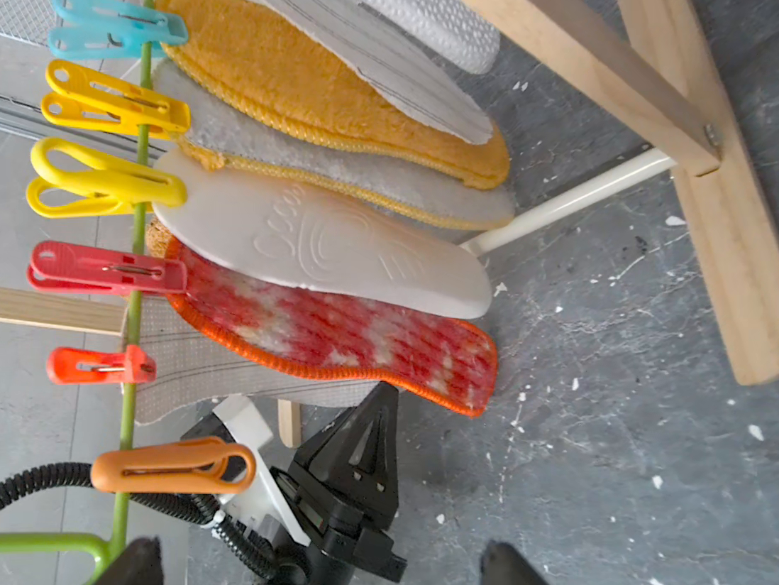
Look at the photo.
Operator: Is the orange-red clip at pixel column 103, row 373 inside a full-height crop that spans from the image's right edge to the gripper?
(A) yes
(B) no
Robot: B
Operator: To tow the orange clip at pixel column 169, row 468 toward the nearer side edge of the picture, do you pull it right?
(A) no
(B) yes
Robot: A
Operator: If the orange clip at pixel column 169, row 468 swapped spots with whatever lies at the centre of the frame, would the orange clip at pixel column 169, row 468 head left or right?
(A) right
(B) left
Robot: A
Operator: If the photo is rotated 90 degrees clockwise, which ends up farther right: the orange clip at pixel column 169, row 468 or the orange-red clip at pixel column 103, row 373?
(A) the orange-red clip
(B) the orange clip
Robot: A
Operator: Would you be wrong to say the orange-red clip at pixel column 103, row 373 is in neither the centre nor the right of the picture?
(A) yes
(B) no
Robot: B
